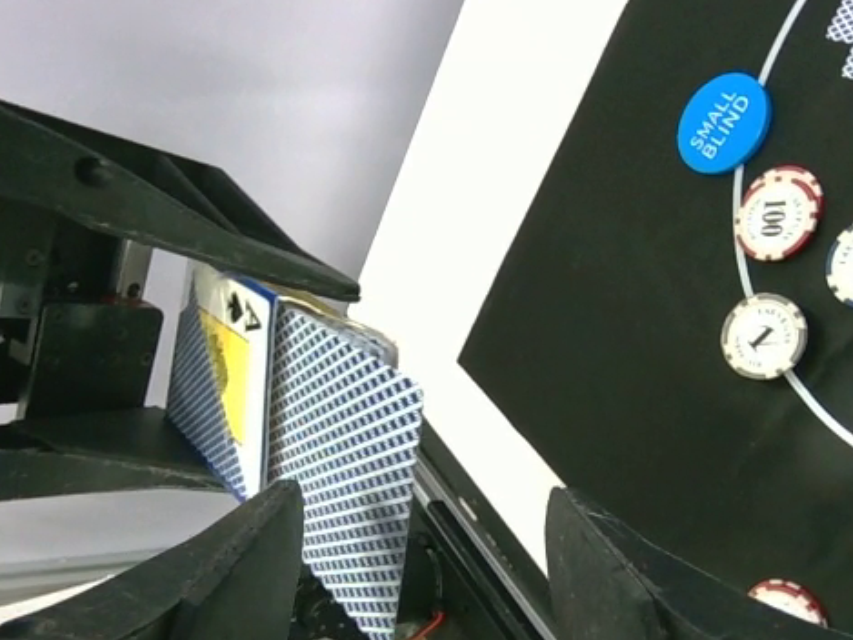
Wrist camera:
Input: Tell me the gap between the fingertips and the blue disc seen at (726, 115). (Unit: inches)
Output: 12.3 in.
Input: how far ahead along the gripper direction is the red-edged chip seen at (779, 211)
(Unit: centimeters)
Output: 21.0 cm.
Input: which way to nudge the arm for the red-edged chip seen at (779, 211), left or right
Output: Right.
